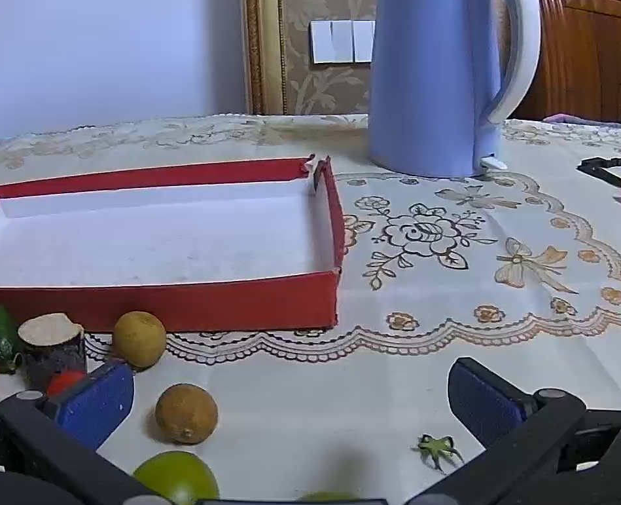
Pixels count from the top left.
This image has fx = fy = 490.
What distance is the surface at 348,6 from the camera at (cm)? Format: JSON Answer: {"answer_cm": 90.0}
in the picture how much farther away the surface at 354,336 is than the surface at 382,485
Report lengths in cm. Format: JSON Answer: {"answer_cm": 8.6}
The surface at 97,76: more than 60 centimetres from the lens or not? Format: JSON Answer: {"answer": true}
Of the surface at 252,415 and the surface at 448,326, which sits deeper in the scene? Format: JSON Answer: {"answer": "surface at 448,326"}
